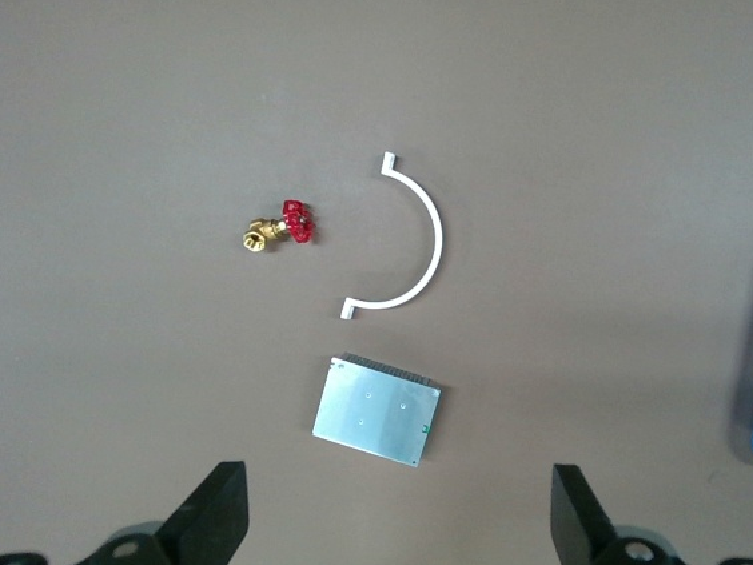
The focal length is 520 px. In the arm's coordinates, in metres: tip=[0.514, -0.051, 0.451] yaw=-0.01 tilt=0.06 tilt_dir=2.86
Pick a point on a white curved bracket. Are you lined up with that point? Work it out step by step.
White curved bracket: pixel (437, 238)
Where the gripper would land: (446, 321)
Error right in the image: about -0.008 m
Error up in the image: about 0.097 m
Image right, in the arm's axes = (cos(yaw), sin(yaw)) = (cos(-0.01), sin(-0.01)) = (1.000, -0.010)
Image up, in the arm's axes = (-sin(yaw), cos(yaw)) = (0.010, 1.000)
Move = error right * image right + error up * image up = -0.008 * (1.000, -0.010) + 0.097 * (0.010, 1.000) = (-0.007, 0.097) m
New position = tip + move = (0.514, -0.051) + (-0.007, 0.097) = (0.507, 0.046) m
Distance to move = sqrt((-0.007)^2 + 0.097^2) = 0.097 m
Lined up (within 0.02 m)? 0.097 >= 0.02, so no
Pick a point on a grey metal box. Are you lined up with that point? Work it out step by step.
Grey metal box: pixel (377, 409)
Where the gripper would land: (446, 321)
Error right in the image: about -0.080 m
Error up in the image: about -0.099 m
Image right, in the arm's axes = (cos(yaw), sin(yaw)) = (cos(-0.01), sin(-0.01)) = (1.000, -0.010)
Image up, in the arm's axes = (-sin(yaw), cos(yaw)) = (0.010, 1.000)
Move = error right * image right + error up * image up = -0.080 * (1.000, -0.010) + (-0.099) * (0.010, 1.000) = (-0.081, -0.098) m
New position = tip + move = (0.514, -0.051) + (-0.081, -0.098) = (0.433, -0.149) m
Distance to move = sqrt((-0.081)^2 + (-0.098)^2) = 0.127 m
Lined up (within 0.02 m)? 0.127 >= 0.02, so no
